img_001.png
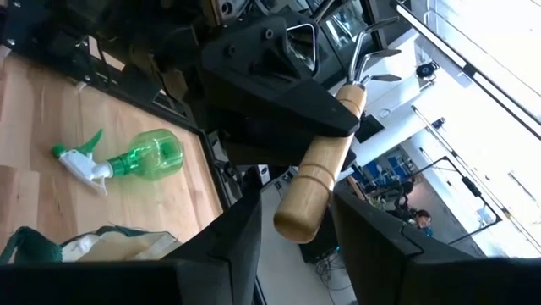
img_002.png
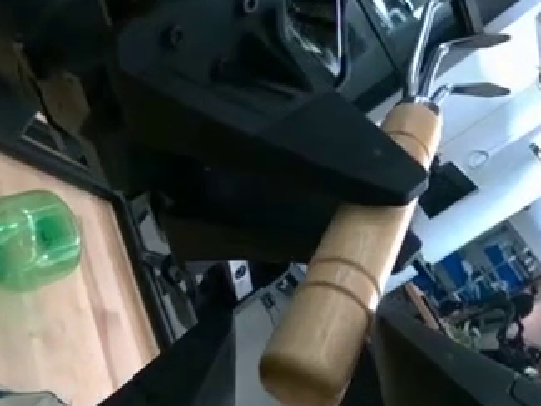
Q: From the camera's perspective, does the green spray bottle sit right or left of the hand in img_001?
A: left
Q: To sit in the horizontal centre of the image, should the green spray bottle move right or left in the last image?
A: right
